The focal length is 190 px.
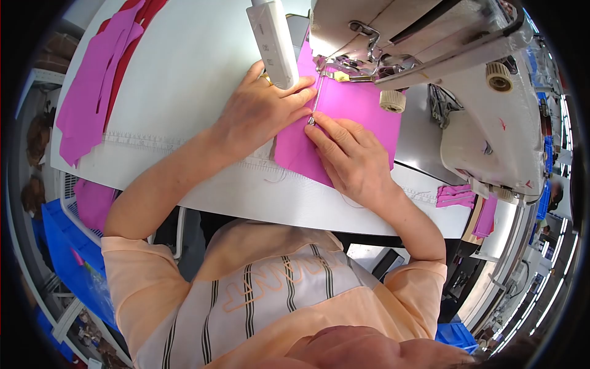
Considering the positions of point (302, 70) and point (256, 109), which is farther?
point (302, 70)

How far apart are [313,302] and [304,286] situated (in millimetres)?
25

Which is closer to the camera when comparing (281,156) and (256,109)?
(256,109)

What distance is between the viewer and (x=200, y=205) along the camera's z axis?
22.3 cm

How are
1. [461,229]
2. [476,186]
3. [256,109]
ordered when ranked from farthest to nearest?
[461,229], [476,186], [256,109]

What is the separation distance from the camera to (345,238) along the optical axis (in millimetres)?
568

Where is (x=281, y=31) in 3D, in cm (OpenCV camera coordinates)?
(-1.1, -10.8, 9.7)

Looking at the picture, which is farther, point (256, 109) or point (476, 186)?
point (476, 186)

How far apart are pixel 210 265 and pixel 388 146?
0.308 m

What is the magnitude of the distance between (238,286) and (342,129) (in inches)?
8.41

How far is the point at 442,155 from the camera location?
0.919 feet

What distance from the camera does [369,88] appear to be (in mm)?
225

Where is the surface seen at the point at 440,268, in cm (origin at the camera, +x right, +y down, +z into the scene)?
(24.0, 13.4, 22.8)

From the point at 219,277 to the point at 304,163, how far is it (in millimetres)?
192

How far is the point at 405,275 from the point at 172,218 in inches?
35.73

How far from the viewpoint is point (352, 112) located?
9.05 inches

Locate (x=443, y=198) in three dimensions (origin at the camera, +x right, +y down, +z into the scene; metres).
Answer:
(0.300, 0.020, 0.305)

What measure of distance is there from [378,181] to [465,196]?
1.094 ft

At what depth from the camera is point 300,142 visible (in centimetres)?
22.9

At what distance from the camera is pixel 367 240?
0.580m

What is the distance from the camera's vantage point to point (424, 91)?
0.250 meters

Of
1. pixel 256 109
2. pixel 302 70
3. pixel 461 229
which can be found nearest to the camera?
pixel 256 109

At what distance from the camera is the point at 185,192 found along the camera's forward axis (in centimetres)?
18.6
